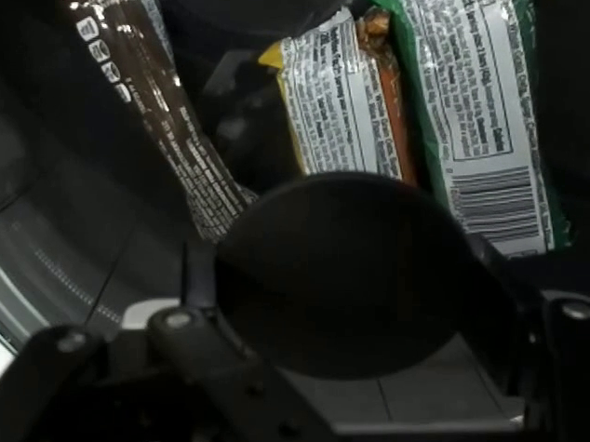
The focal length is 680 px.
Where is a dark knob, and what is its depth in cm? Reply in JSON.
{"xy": [343, 275], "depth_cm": 15.5}
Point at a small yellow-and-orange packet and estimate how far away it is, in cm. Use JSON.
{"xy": [339, 98], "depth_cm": 23.4}
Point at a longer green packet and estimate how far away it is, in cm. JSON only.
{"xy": [474, 79], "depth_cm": 22.0}
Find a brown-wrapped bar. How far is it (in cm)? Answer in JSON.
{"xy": [157, 79], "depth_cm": 24.5}
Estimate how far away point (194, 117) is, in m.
0.251
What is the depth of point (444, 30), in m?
0.217
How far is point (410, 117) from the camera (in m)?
0.242
